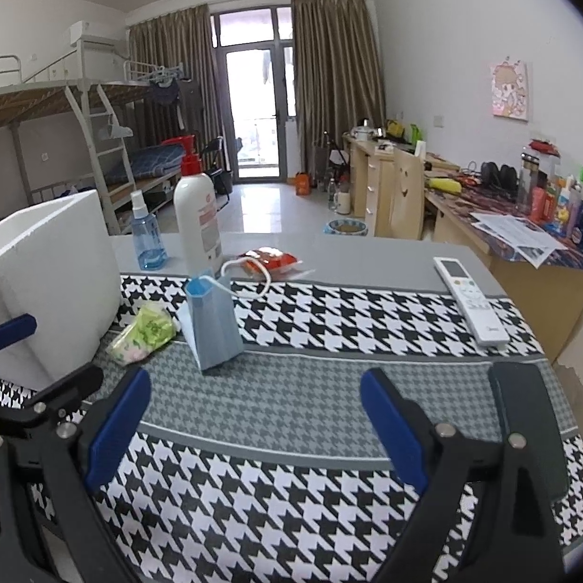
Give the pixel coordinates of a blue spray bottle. (147, 239)
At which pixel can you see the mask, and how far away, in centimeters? (213, 324), 24.2 centimeters
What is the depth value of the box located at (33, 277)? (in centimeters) 19.5 centimeters
